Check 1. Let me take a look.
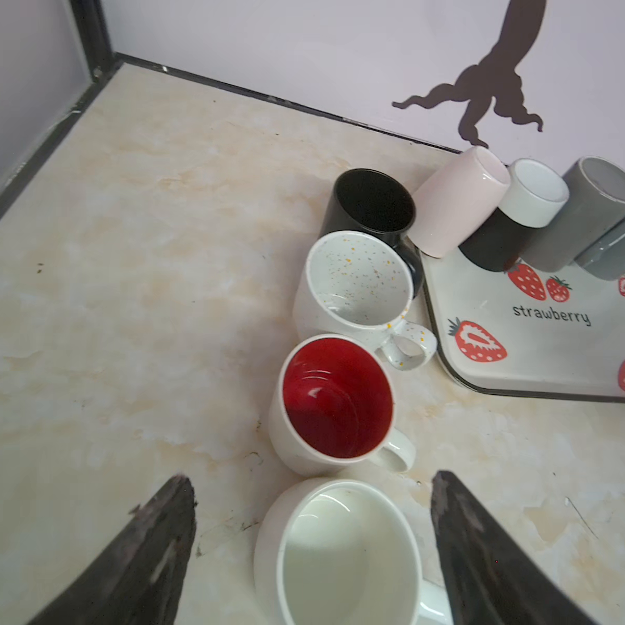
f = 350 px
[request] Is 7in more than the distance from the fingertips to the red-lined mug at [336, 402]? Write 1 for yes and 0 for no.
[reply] 0
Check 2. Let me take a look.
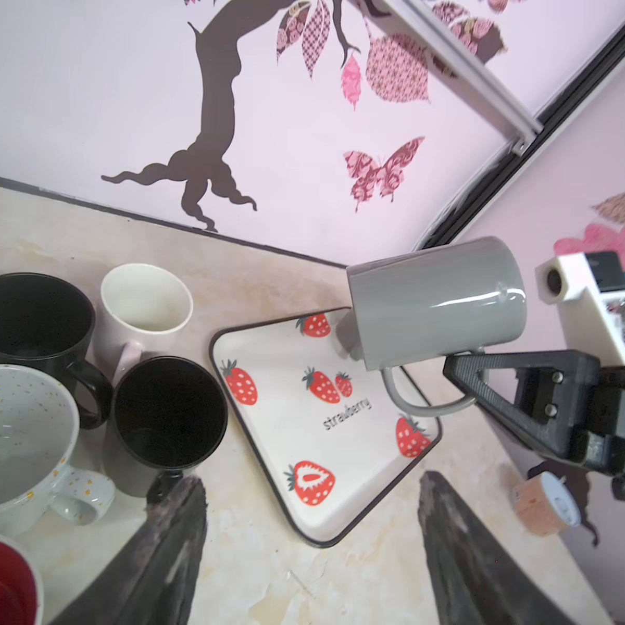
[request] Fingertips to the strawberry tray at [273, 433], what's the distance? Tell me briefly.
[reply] Something like 13.6in.
